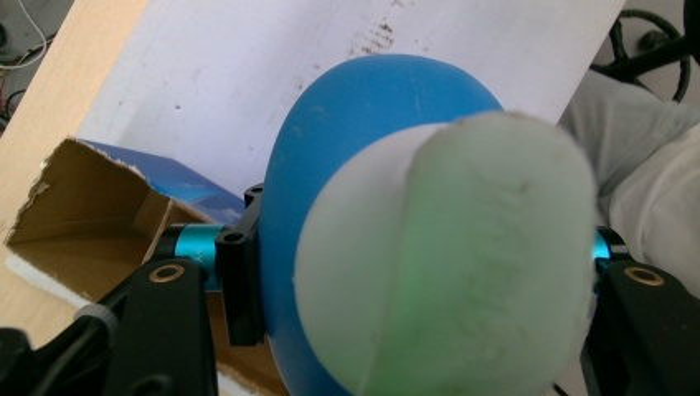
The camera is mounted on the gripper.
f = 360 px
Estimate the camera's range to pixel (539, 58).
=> 43.2cm.
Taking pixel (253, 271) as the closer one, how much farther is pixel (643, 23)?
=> 102.2cm.
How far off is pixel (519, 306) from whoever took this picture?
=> 5.6cm.
